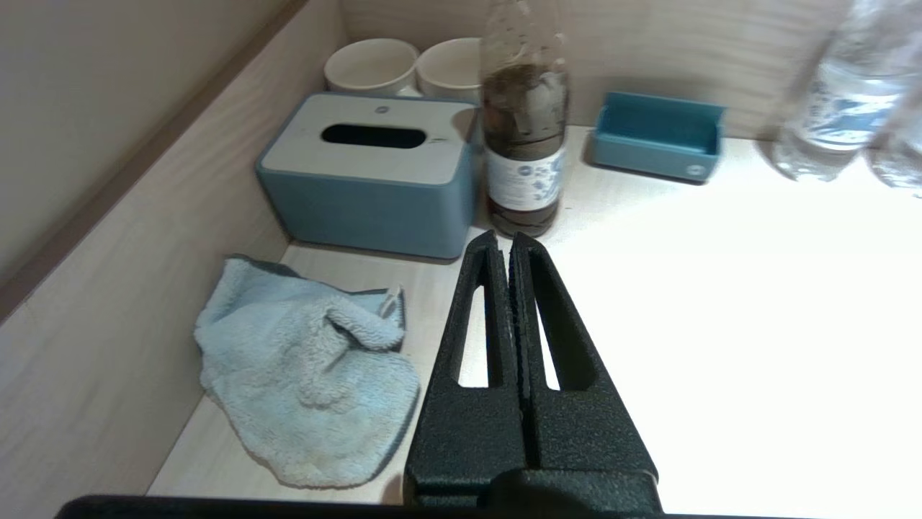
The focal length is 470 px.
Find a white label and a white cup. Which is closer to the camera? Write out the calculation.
White label: at (523, 181), depth ≈ 35.9 cm
White cup: at (369, 69), depth ≈ 44.0 cm
Comparison: 35.9 < 44.0
Answer: white label
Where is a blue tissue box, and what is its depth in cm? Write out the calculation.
Pixel: (658, 132)
Endpoints: (597, 123), (720, 147)
Size in the image = sqrt((720 - 597)^2 + (147 - 123)^2) = 125 px
True size ≈ 11.5 cm
Distance from the camera = focal length * true size / size in the image = 470 * 11.5 / 125 = 43.2 cm
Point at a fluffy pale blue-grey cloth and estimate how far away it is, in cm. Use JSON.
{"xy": [308, 379], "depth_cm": 30.4}
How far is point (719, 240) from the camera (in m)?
0.400
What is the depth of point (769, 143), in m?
0.469
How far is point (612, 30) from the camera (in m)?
0.421
